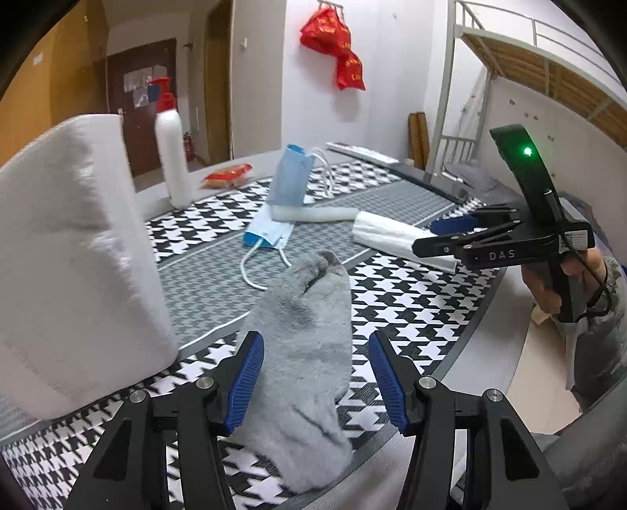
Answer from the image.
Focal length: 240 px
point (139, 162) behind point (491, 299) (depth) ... 2.35 m.
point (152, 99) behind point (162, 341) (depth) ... 1.98 m.
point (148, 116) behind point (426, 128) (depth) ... 0.37 m.
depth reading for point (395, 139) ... 1.85 m.
